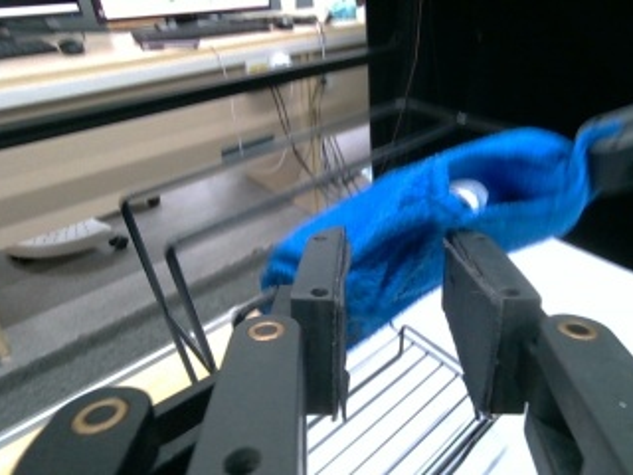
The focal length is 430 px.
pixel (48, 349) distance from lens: 1.33 metres
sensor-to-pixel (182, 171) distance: 1.43 metres
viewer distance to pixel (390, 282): 0.13 metres
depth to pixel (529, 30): 1.22 metres
